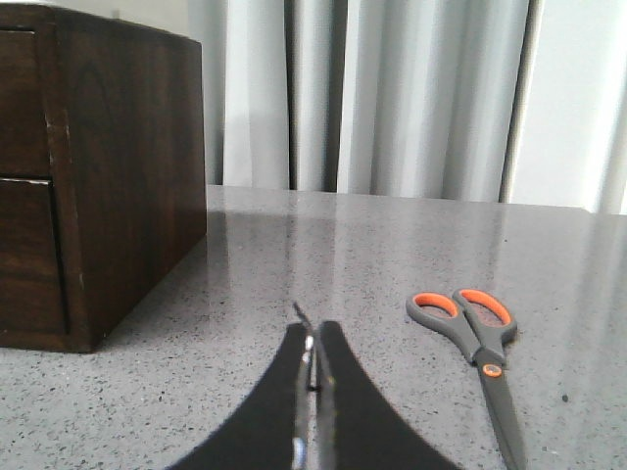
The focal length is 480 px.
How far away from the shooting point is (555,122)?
69.0 cm

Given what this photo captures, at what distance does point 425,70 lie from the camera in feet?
2.252

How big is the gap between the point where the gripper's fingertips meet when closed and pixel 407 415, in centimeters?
17.4

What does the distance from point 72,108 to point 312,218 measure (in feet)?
1.253

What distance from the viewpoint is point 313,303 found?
0.395 meters

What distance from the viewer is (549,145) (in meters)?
0.702

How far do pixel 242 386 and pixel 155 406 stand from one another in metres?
0.049

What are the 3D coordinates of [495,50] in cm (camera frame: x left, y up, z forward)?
(-24.9, 24.4, 67.5)

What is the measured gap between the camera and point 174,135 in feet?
1.385

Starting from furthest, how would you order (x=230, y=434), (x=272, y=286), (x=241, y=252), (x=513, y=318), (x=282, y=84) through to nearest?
(x=282, y=84) → (x=241, y=252) → (x=272, y=286) → (x=513, y=318) → (x=230, y=434)

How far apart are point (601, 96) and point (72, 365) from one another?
0.708 m

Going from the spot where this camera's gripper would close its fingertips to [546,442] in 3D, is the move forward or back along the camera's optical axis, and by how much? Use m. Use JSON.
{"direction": "forward", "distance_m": 0.136}

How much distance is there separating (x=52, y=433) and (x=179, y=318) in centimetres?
12.4

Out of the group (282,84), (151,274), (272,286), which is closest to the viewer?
(151,274)

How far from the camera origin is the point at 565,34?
651mm

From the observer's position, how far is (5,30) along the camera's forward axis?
250 mm

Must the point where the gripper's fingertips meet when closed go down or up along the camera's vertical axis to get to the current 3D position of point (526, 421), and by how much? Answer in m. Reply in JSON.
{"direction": "down", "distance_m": 0.077}

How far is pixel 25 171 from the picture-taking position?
0.900 ft

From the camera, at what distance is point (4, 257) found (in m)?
0.289

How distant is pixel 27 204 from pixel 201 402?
0.493 feet

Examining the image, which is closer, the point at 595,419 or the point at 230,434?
the point at 230,434

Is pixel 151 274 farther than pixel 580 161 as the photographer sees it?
No

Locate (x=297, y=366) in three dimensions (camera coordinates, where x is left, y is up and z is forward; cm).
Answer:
(0.4, -2.7, 9.0)

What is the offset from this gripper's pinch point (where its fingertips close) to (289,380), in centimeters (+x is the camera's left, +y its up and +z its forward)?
(0.6, 0.4, -3.1)

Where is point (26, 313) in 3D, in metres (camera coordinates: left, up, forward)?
(0.180, -0.055, 0.301)

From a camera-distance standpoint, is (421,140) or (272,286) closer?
(272,286)

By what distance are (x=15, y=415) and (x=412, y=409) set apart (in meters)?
0.214
